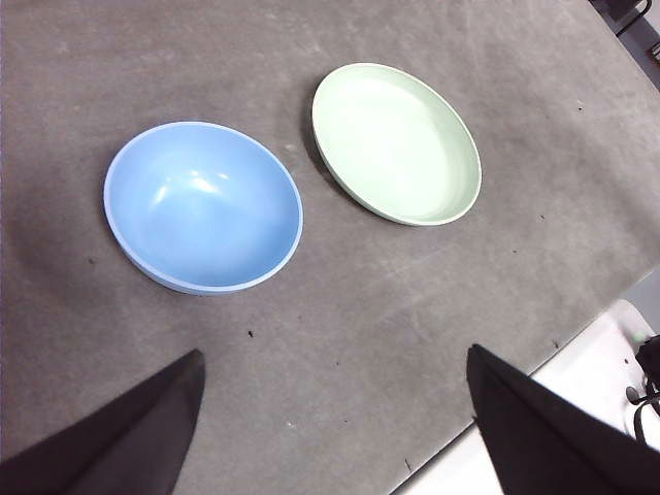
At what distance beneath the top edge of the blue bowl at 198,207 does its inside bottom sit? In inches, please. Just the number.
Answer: 1.9
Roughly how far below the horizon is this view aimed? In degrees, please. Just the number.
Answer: 55
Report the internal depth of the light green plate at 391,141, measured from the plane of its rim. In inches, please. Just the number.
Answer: 0.8
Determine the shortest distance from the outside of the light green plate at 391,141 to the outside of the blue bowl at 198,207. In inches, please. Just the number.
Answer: 2.6
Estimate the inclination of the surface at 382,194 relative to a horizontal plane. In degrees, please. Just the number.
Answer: 3
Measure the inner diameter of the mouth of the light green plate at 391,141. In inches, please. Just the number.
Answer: 7.5
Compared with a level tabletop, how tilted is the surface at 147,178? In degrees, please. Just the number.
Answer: 59
